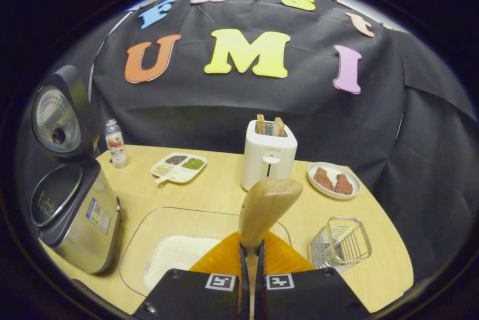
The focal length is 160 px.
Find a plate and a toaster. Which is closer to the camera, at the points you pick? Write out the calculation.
Plate: pixel (334, 169), depth: about 54.0 cm
Toaster: pixel (269, 150), depth: about 34.1 cm
Compare the depths: 34.1 < 54.0
Closer: toaster
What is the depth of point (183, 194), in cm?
36.9
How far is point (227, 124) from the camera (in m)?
0.652
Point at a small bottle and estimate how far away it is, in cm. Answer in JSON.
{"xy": [119, 151], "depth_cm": 37.5}
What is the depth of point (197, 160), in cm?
49.8
